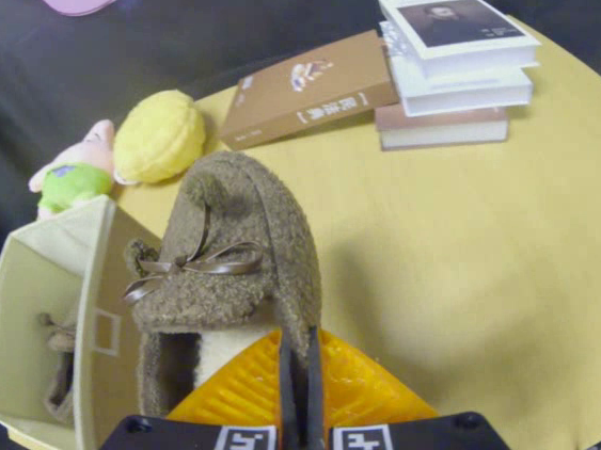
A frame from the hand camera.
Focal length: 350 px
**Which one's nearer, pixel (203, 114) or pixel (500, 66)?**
pixel (500, 66)

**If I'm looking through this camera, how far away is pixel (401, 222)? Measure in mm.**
354

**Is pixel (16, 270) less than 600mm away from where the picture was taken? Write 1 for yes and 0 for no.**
1

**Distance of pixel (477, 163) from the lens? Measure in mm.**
356

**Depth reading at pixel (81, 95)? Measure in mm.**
707

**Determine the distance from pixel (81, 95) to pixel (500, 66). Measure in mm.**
899

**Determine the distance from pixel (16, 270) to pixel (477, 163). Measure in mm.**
567

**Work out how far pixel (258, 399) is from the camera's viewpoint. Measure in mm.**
96

